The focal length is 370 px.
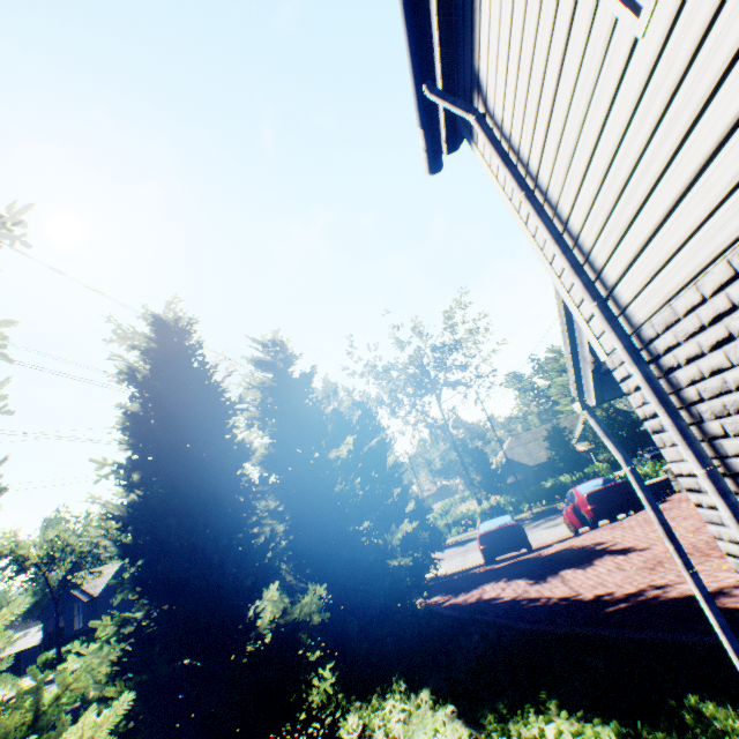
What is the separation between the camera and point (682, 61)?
1561 mm

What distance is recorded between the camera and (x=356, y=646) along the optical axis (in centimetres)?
902

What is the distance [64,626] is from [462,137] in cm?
8010

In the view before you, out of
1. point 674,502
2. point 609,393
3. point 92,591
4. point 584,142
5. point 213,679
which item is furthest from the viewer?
point 92,591

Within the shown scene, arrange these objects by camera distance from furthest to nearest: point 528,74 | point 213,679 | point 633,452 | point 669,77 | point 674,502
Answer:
point 633,452 → point 674,502 → point 213,679 → point 528,74 → point 669,77

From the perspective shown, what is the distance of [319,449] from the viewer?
1289 centimetres

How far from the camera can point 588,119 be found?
88.4 inches

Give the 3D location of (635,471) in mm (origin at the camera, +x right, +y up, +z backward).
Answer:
(2784, -1069, -3865)

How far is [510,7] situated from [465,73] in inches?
46.4

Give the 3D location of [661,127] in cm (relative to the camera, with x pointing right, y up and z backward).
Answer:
(141, 117, -179)

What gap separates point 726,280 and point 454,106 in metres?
3.04

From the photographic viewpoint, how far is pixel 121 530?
254 inches

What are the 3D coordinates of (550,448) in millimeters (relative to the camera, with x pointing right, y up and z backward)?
(15910, -6964, -32531)

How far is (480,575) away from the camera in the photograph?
1263 centimetres

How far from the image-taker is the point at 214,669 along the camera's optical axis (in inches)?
238

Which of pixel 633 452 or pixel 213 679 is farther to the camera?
pixel 633 452

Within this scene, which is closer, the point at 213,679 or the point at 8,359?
the point at 8,359

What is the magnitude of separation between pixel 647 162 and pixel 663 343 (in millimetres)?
1131

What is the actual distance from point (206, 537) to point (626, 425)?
2649cm

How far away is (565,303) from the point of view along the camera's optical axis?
367cm

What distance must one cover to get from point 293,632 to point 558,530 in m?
20.5

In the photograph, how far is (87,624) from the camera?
53062 mm

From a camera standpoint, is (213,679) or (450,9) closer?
(450,9)
